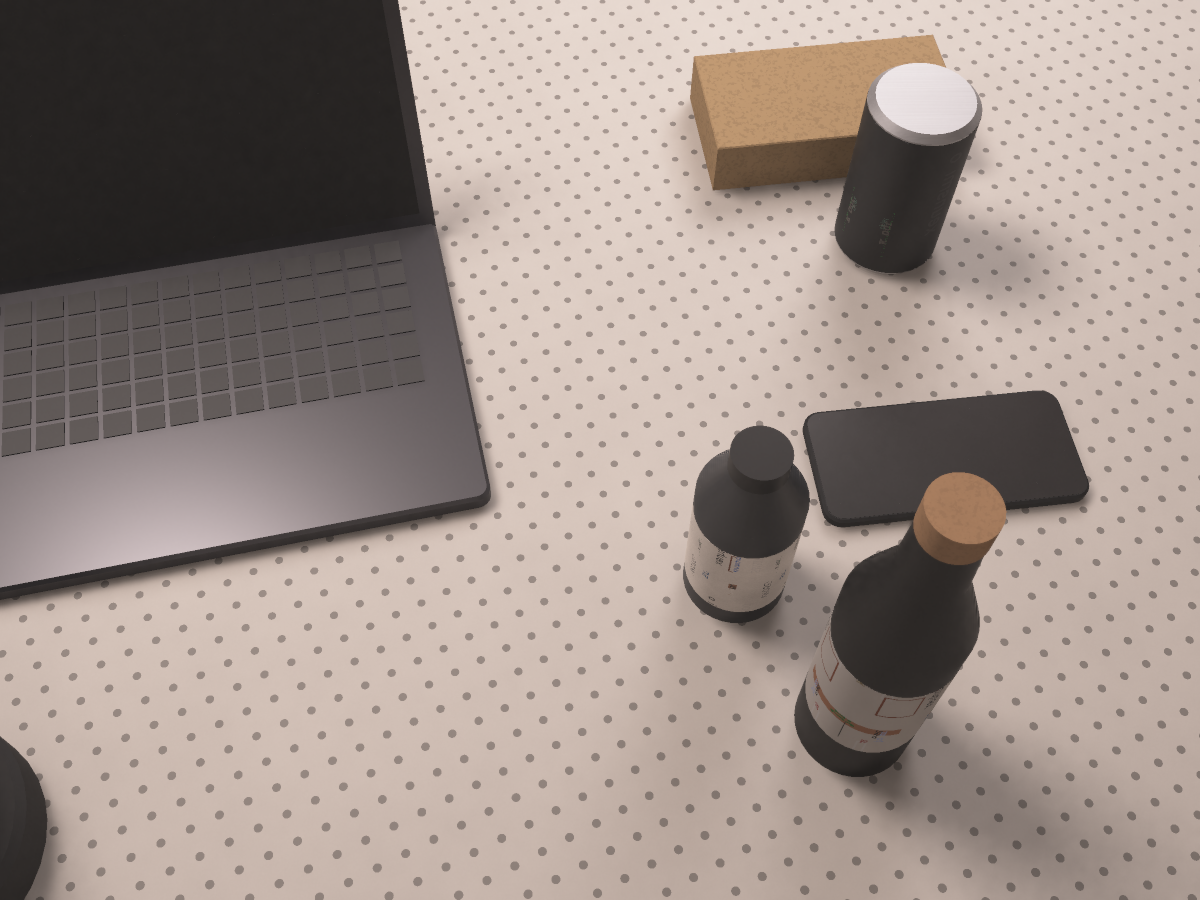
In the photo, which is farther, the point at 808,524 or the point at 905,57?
the point at 905,57

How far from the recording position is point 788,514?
60.6 centimetres

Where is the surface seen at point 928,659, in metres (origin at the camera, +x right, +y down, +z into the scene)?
(0.135, 0.086, 0.518)

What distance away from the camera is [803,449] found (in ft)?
2.44

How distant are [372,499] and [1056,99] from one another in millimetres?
563

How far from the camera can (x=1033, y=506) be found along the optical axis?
723mm

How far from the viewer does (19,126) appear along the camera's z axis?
2.368 feet

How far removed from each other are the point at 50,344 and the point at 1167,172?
2.420 feet

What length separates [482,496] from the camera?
714mm

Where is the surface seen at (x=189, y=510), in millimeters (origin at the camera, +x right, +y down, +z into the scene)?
(-230, 34, 706)

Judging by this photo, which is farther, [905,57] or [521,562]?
[905,57]

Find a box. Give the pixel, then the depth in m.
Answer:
[790,107], 0.836 m

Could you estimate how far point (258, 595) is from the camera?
0.69 m

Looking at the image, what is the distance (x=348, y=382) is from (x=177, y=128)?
0.18 meters

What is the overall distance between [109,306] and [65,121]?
11.4cm

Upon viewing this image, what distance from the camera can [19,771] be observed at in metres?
0.61

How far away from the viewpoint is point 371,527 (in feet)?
2.33

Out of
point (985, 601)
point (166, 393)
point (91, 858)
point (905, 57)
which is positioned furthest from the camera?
point (905, 57)

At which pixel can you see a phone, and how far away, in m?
(935, 441), 0.739 m
